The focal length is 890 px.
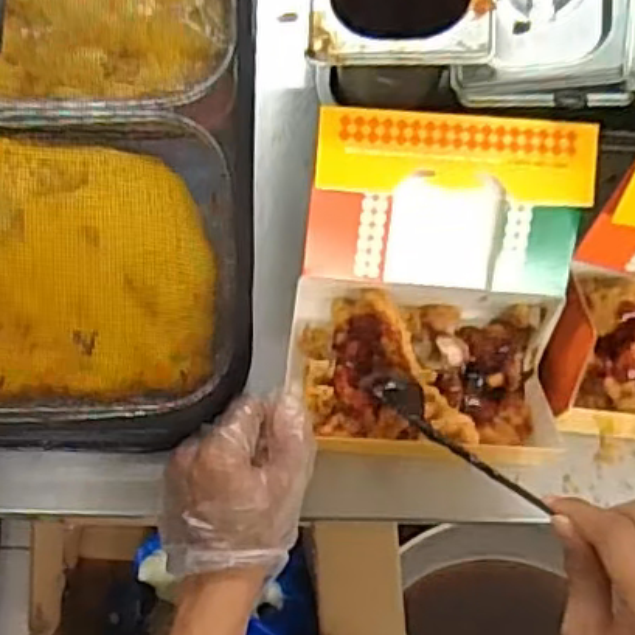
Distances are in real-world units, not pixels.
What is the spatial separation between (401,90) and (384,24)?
98mm

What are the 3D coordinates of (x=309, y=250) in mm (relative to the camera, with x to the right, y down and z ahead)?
(-7, -44, 609)

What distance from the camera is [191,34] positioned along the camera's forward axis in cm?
66.3

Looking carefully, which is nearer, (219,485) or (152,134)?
(219,485)

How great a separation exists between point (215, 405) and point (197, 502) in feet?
0.220

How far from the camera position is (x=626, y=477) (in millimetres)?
654

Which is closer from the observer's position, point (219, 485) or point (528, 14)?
point (219, 485)

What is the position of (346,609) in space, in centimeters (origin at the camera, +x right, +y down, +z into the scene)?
(3.9, 39.9, 119.5)

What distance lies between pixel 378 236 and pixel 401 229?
0.051 ft

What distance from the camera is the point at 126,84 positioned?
653 mm

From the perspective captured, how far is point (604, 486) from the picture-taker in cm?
65.1

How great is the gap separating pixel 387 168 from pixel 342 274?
74 mm

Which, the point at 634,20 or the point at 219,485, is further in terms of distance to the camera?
the point at 634,20

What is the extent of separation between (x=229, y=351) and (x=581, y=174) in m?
0.251

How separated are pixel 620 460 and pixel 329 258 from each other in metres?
0.254

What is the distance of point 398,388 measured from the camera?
577 mm

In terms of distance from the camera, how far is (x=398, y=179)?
1.947 ft

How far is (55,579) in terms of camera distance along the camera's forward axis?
1.137 meters

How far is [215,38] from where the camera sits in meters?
0.675

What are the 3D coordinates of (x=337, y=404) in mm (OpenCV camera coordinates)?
(13, 62, 630)

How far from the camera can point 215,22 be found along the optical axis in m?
0.680
